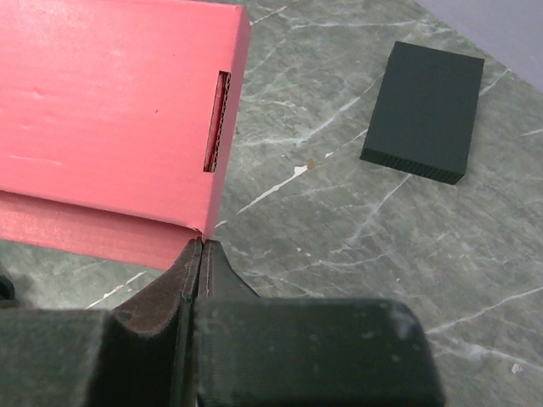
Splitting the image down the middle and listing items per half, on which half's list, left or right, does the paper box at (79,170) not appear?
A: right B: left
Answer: A
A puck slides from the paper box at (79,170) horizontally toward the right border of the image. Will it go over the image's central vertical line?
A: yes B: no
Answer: A
